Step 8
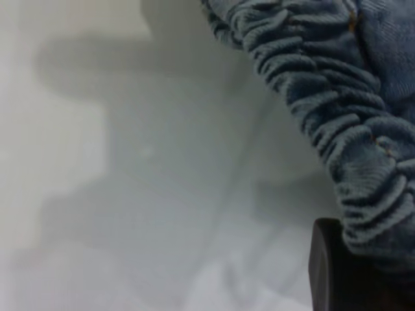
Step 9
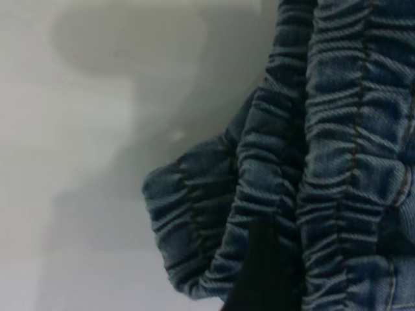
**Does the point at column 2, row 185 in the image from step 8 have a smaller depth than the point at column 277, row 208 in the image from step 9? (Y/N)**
N

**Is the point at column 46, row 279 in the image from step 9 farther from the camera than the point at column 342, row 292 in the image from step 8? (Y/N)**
Y

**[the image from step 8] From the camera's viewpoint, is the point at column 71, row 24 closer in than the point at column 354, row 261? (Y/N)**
N

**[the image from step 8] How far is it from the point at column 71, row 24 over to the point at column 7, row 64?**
1.4in

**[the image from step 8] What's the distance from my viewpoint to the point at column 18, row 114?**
7.6in

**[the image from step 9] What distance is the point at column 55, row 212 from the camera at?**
7.1in

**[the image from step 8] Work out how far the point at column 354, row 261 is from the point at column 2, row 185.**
6.7in

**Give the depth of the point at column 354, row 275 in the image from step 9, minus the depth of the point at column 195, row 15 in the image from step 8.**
-4.3in

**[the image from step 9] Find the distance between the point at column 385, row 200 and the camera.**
4.7in

